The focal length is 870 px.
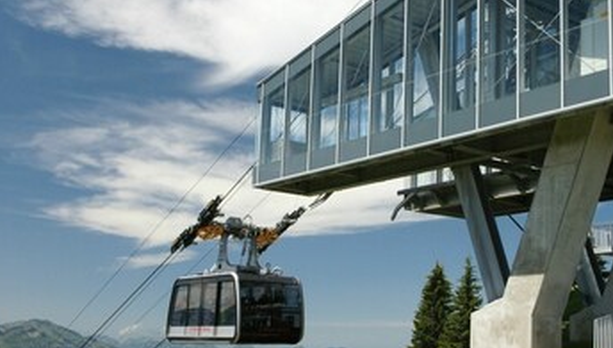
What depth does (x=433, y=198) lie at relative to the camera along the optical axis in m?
39.2

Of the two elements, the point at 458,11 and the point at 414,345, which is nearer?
the point at 458,11

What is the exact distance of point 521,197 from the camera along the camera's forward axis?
40.5 meters

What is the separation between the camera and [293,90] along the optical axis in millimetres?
34071

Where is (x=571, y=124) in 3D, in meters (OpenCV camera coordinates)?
(7.59, -1.43, 24.63)

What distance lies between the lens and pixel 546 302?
24467mm

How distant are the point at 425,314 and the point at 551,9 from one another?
4883cm

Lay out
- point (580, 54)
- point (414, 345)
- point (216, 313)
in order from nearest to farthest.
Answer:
point (580, 54)
point (216, 313)
point (414, 345)

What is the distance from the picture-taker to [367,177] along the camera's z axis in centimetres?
3227

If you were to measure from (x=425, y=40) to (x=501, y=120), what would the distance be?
16.2 ft

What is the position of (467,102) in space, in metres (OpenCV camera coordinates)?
(4.82, -2.13, 25.83)

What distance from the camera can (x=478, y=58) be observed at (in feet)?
84.4

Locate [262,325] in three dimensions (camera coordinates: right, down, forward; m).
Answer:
(-1.35, 4.72, 27.29)

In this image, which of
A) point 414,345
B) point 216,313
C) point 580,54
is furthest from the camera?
point 414,345

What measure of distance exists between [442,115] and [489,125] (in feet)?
6.68

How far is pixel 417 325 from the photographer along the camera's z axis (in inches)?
2785

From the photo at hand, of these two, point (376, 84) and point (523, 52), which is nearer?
point (523, 52)

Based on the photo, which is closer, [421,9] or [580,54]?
[580,54]

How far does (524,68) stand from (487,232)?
659 cm

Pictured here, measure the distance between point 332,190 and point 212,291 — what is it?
8200mm

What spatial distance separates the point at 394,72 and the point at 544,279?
343 inches

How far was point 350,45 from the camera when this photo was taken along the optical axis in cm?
3116

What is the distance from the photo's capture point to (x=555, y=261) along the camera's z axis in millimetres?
24431
